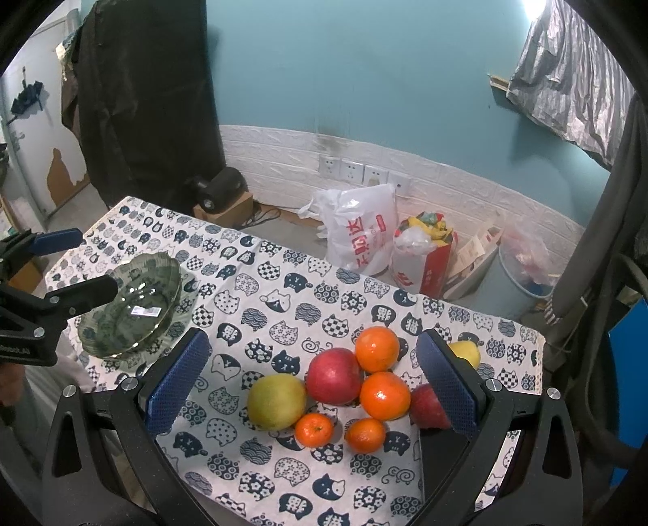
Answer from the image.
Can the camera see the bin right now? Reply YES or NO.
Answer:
YES
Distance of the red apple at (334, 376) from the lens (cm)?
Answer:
26.5 centimetres
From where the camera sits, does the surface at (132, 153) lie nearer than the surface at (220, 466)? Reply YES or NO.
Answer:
NO
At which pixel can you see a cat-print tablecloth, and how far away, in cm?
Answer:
(284, 291), 40.9 centimetres
